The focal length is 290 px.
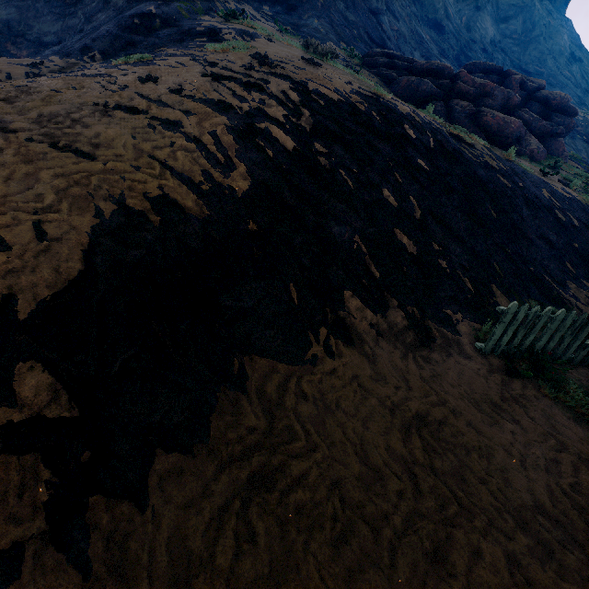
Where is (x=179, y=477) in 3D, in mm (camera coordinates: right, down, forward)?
(-855, 1363, 2197)

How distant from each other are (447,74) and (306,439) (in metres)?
19.7

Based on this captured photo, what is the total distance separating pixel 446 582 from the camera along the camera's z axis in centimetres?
204

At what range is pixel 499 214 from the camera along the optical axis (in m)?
8.79

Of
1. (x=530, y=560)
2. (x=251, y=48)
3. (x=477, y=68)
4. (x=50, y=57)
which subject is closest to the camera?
(x=530, y=560)

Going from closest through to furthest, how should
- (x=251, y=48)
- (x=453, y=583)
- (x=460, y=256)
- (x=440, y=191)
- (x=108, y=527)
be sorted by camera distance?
1. (x=108, y=527)
2. (x=453, y=583)
3. (x=460, y=256)
4. (x=440, y=191)
5. (x=251, y=48)

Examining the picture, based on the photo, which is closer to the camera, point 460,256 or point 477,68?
point 460,256

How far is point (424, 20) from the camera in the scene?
33156 millimetres

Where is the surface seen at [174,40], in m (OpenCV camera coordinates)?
(-4.70, -9.96, 11.52)

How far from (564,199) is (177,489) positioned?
52.0 ft

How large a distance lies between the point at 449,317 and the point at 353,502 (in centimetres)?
399

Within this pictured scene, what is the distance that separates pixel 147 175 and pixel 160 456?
10.3 ft

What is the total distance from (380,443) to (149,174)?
160 inches

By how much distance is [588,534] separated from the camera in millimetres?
2566

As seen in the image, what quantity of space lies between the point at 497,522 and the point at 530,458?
110 cm

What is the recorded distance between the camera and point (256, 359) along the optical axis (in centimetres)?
337

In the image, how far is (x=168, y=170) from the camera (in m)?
3.89

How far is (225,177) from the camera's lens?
4457 millimetres

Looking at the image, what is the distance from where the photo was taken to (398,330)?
4.61 metres

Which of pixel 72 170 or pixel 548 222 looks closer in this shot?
pixel 72 170

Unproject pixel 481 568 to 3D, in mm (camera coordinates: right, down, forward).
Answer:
(1365, 1996, 2146)

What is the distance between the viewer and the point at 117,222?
2.80 metres

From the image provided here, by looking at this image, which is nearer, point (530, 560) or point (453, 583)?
point (453, 583)
